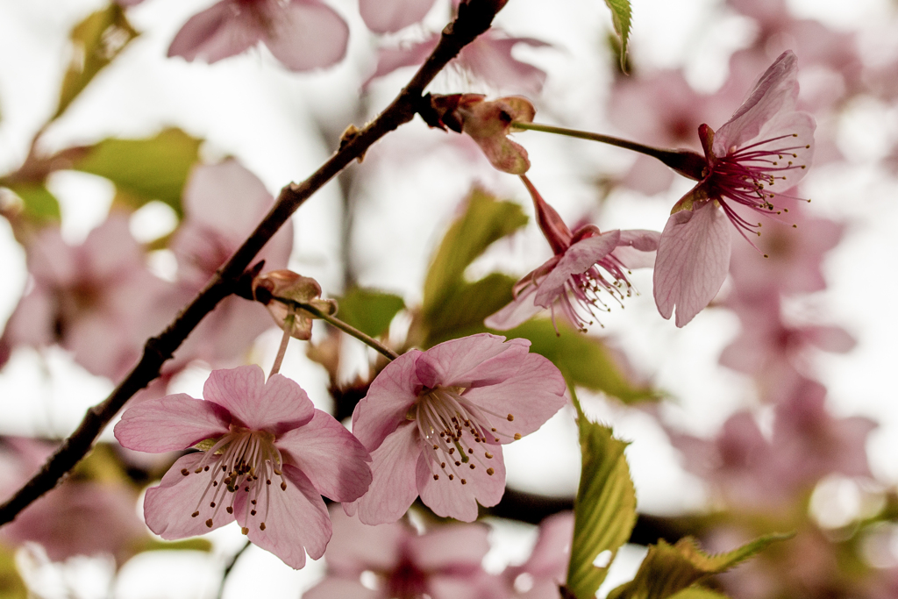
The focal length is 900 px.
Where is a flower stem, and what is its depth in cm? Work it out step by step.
Position in the image: (666, 156)
Edge pixels: (513, 122), (705, 165)
Apparent size = sqrt((705 - 513)**2 + (165 - 122)**2) = 197 px
Physical size ~ 2.4 cm
Depth = focal length * physical size / apparent size = 900 * 2.4 / 197 = 11.0 cm
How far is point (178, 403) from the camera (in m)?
0.098
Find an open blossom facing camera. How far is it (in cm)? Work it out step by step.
Position in the image: (732, 188)
Edge pixels: (662, 315), (796, 60)
Apparent size = sqrt((796 - 662)**2 + (315 - 60)**2) = 288 px
Physical size ~ 3.4 cm
Depth = focal length * physical size / apparent size = 900 * 3.4 / 288 = 10.6 cm
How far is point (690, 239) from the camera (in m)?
0.103
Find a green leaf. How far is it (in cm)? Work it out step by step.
Position in the image: (581, 359)
Edge pixels: (522, 324), (651, 400)
Apparent size = sqrt((651 - 522)**2 + (400 - 324)**2) = 150 px
Physical size ~ 2.4 cm
Depth = focal length * physical size / apparent size = 900 * 2.4 / 150 = 14.4 cm
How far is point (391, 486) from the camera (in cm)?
10.5
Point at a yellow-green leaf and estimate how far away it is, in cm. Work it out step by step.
Position in the image: (145, 166)
Edge pixels: (72, 166), (192, 166)
Apparent size = 192 - 72 = 120 px
Physical size ~ 2.2 cm
Depth = focal length * physical size / apparent size = 900 * 2.2 / 120 = 16.5 cm
